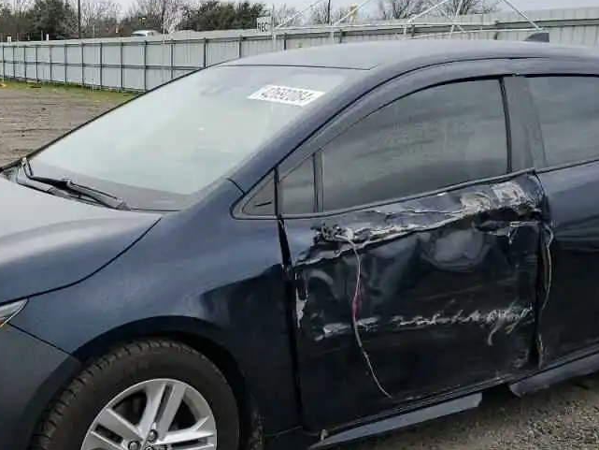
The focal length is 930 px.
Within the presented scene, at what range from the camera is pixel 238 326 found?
3.05m

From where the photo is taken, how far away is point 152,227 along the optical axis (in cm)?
303

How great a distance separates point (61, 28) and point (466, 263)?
259ft

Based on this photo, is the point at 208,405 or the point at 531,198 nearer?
the point at 208,405

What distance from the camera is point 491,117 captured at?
3.90 metres

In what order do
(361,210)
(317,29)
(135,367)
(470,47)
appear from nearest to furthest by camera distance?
(135,367), (361,210), (470,47), (317,29)

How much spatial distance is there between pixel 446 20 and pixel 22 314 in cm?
2024

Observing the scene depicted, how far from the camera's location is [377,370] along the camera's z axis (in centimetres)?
340

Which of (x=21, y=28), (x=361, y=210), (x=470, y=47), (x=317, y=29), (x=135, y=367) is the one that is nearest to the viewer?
(x=135, y=367)

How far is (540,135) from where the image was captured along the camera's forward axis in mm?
4020

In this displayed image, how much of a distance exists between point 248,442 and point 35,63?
4770cm

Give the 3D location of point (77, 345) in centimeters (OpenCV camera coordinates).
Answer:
(-66, 36, 269)

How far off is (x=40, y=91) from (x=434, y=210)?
126ft

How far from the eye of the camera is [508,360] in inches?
151

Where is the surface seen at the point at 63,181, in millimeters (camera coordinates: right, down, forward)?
(-936, -174, 3655)

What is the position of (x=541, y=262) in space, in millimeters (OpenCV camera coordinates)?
(984, 157, 3859)

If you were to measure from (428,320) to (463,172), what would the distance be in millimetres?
625

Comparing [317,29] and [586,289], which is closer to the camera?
[586,289]

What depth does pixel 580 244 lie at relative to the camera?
13.1 ft

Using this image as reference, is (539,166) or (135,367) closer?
(135,367)

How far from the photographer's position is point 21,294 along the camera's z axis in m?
2.70

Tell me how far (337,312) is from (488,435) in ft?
3.94

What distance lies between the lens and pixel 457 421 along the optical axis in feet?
13.7
